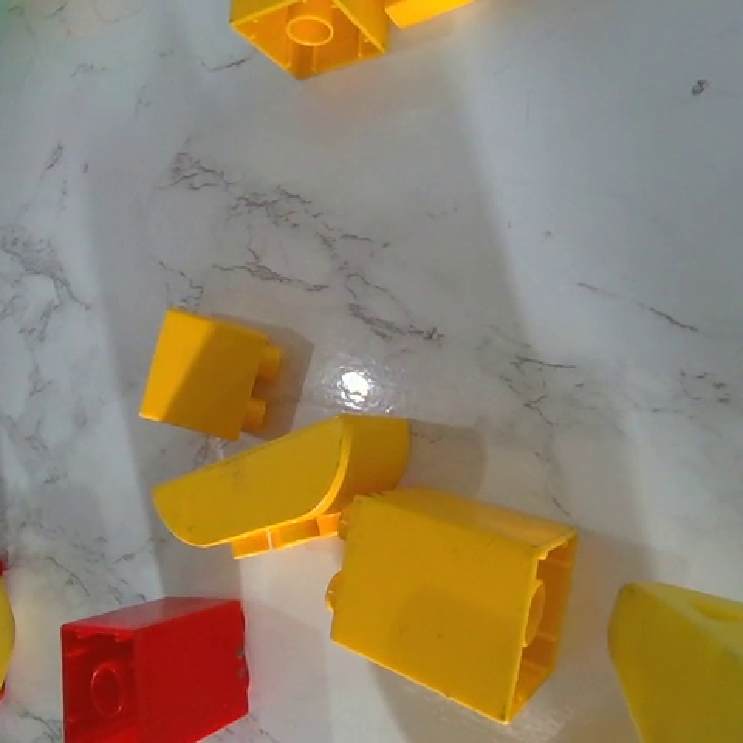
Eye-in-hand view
Operator: To set a cup at the far right of the pair in the image, next to which object should it go, the big yellow brick at pixel (455, 596) or the yellow arch?
Robot: the big yellow brick
Operator: Suppose the big yellow brick at pixel (455, 596) gets packed so it sits right over the yellow arch. In the photo, does the big yellow brick at pixel (455, 596) move right or left?
Robot: left
Operator: If you ran a tape measure from the lens to each object, which of the big yellow brick at pixel (455, 596) or the small yellow brick at pixel (208, 372) would give the larger reading?
Robot: the small yellow brick
Operator: To move the small yellow brick at pixel (208, 372) farther from the frame's centre, would a left or right pan of the camera help?
Robot: right
Operator: Someone directly behind the camera, looking where it looks, wants to face the loose red brick at pixel (154, 669). Should they turn right or left?
Robot: left
Operator: If a depth image from this camera shows near things brighter, would the small yellow brick at pixel (208, 372) appear darker than the big yellow brick at pixel (455, 596)?
Robot: yes
